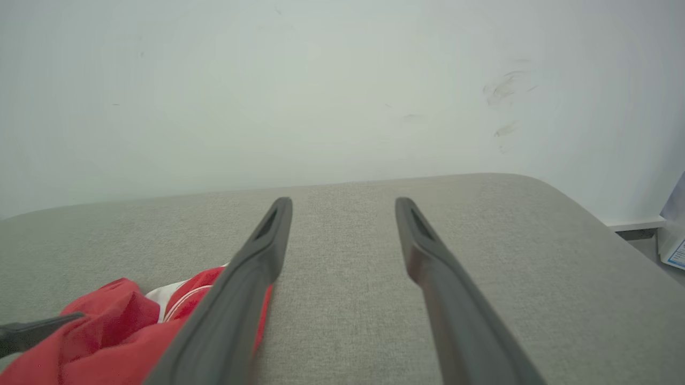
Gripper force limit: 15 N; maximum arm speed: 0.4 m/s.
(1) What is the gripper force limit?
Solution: The gripper force limit is 15 N.
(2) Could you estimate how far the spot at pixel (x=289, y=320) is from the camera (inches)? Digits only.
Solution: 9.2
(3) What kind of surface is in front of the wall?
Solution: It is a flat, plain greyish surface with a rounded corner.
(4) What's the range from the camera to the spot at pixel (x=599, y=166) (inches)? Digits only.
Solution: 23.9
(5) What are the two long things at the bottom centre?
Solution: They look like the two grey fingers of the gripper.
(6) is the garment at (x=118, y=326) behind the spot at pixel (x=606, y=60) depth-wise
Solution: no
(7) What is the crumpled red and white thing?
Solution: It looks like a piece of fabric, possibly a garment.
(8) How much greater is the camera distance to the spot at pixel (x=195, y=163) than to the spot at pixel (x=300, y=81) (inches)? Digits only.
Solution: 3.6
